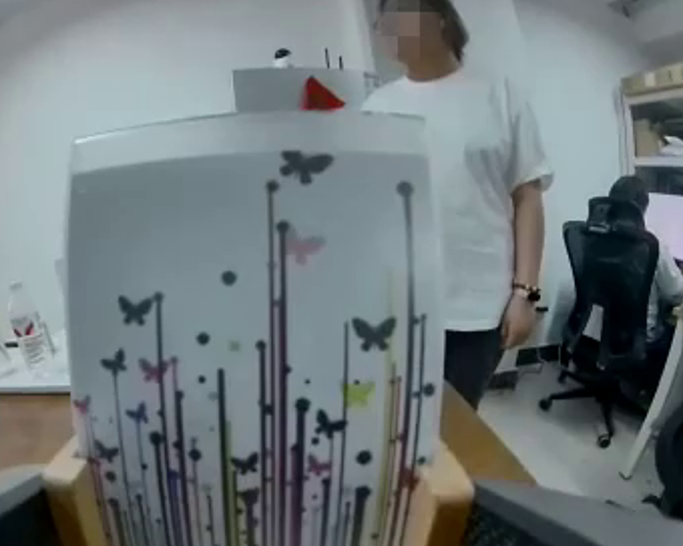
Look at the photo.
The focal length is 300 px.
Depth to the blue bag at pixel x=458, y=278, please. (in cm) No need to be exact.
I'd need a view that shows the blue bag, and this one doesn't.
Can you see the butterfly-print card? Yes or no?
Yes
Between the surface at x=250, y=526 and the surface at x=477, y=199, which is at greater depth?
The surface at x=477, y=199
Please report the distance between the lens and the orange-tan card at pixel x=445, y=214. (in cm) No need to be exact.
I don't see any orange-tan card in this image.
